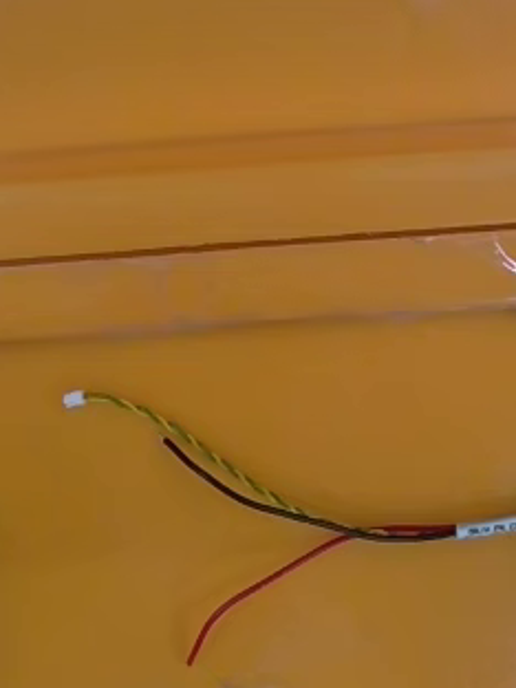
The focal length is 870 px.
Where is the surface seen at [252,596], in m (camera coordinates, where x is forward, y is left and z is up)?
(0.265, 0.002, -0.078)

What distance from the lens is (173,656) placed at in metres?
0.268

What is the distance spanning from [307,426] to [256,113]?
88 millimetres

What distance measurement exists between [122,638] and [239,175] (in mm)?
160

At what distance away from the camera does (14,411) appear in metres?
0.246

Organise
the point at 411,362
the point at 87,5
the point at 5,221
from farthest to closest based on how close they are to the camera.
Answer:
1. the point at 411,362
2. the point at 87,5
3. the point at 5,221

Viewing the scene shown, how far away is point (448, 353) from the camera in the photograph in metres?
0.252

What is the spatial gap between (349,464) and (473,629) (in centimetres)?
6.9

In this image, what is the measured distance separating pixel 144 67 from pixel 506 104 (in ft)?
0.313

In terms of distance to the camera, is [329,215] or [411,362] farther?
[411,362]

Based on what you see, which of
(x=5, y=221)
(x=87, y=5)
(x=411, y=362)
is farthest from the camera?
(x=411, y=362)

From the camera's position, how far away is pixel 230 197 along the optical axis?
0.571ft

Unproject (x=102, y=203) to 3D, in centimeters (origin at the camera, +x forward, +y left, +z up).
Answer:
(17.2, 3.1, 2.8)

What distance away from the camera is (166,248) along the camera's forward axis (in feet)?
0.575

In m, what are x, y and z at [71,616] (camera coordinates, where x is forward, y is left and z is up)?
(0.263, 0.058, -0.084)

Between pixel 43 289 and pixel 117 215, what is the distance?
0.071ft

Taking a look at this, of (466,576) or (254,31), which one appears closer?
(254,31)

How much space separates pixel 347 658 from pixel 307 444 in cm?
7.3

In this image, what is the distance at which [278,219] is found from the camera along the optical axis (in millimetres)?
176

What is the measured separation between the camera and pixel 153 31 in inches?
8.88

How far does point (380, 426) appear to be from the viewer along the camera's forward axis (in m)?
0.255

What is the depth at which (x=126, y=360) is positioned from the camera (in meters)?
0.246

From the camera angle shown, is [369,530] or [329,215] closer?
[329,215]
